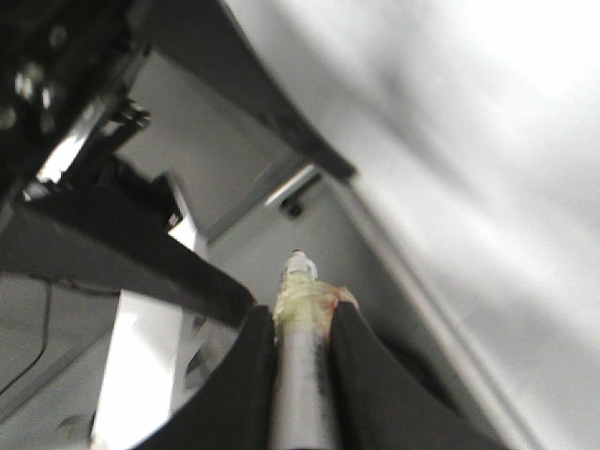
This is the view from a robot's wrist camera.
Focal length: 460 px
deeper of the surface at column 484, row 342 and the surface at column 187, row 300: the surface at column 484, row 342
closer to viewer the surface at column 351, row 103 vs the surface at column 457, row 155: the surface at column 457, row 155
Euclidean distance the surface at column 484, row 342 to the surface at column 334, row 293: 5.6 in
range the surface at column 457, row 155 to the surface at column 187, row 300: 5.2 in
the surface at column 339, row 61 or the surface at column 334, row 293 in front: the surface at column 334, row 293
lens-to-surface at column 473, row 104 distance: 7.4 in
